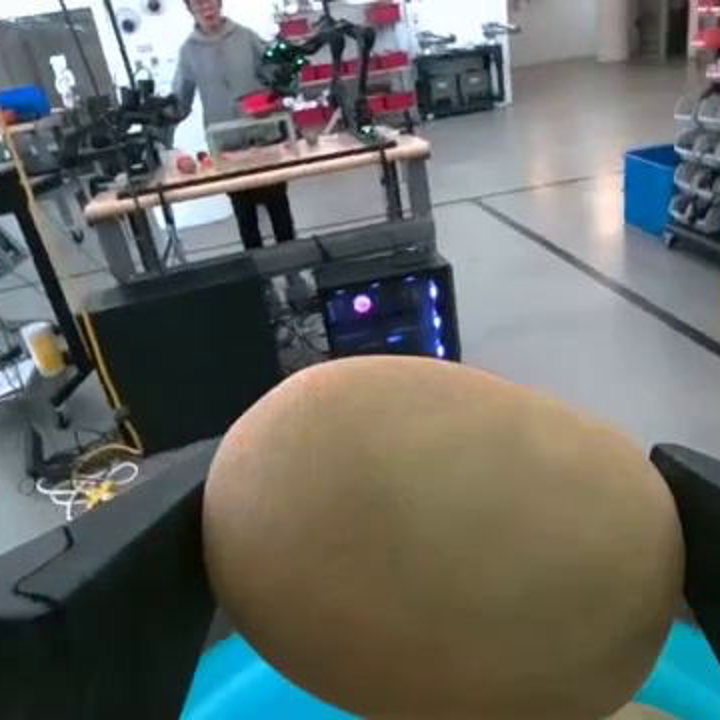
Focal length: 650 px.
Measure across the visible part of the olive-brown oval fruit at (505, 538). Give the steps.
Actual size ≈ 6.4 cm
Edge pixels: (203, 538), (681, 538)
Apparent size = 681 − 203 = 478 px
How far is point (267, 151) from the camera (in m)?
2.564
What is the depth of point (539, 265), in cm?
348.3
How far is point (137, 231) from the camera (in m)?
2.660
